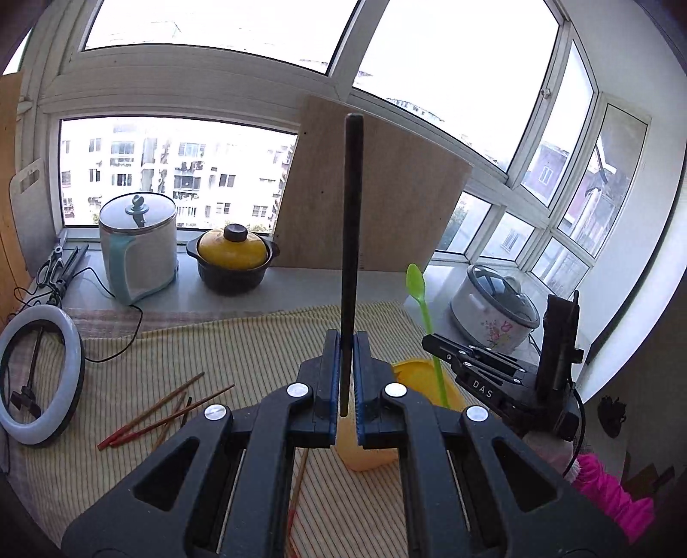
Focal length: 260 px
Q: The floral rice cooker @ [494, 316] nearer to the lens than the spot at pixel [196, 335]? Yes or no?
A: no
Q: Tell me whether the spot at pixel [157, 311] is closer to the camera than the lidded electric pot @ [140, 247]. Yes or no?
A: no
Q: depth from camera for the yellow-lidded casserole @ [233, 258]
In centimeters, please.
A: Somewhere near 47.2 cm.
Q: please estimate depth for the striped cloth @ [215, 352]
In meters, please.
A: It's roughly 0.384 m from the lens.
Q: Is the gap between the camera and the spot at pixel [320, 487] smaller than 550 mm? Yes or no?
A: yes
